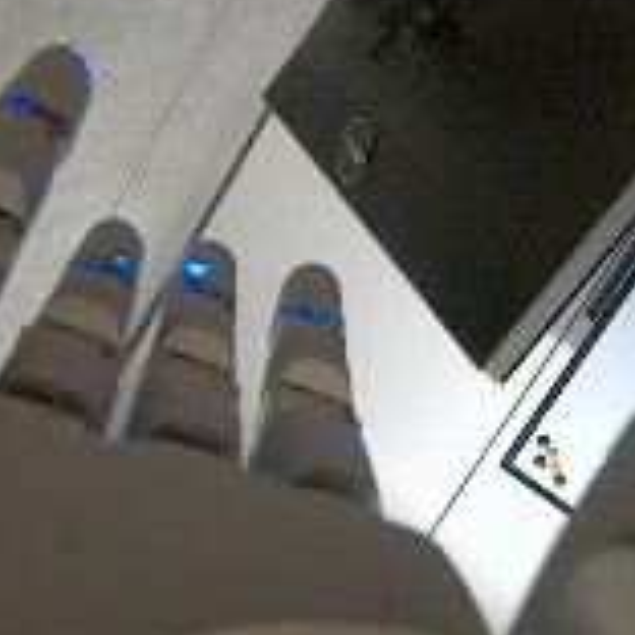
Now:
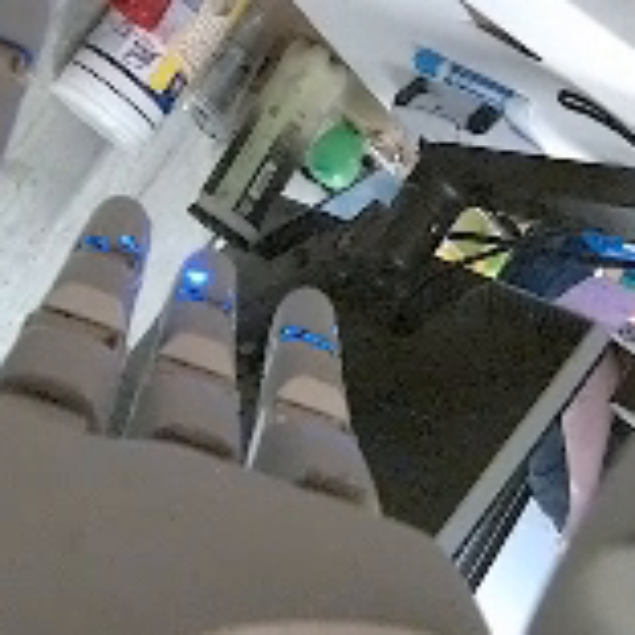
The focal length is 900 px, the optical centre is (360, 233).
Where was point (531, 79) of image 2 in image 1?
out of view
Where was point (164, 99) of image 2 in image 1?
out of view
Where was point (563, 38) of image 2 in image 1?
out of view
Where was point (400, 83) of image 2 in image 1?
out of view
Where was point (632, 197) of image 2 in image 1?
out of view
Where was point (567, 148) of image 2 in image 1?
out of view
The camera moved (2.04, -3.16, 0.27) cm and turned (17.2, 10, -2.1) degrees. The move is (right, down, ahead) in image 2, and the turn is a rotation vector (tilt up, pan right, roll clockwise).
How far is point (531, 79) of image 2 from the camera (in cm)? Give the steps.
Match in image 1: out of view, so can't triangulate
Depth ≈ 70.4 cm
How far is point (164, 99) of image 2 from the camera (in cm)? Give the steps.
Match in image 1: out of view, so can't triangulate
Depth ≈ 91.4 cm
